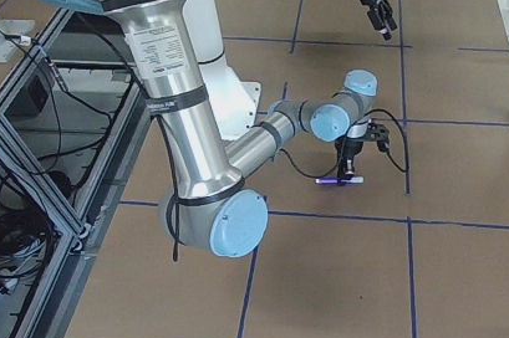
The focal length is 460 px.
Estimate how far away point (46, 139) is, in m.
2.445
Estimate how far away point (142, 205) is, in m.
1.277
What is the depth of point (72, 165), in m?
2.321
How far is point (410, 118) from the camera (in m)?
1.472
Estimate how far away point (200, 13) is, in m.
1.167
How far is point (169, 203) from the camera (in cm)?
80.7
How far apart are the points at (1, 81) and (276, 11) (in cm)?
103.0
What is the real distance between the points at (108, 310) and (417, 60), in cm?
128.8
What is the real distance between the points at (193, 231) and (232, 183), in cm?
11.1
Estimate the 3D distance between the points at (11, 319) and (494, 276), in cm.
184.5
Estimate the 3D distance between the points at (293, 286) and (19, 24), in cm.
160.7
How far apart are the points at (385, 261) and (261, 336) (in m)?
0.357
